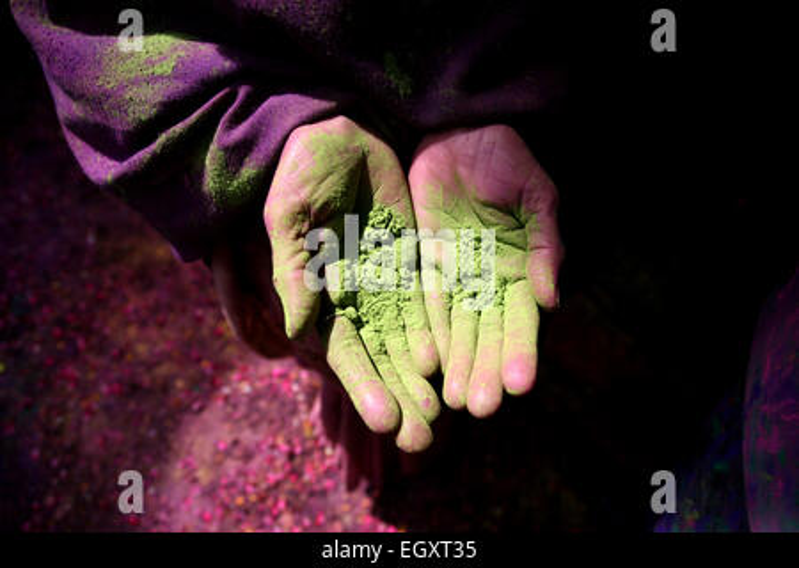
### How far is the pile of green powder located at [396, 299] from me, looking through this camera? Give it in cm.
36.8 centimetres

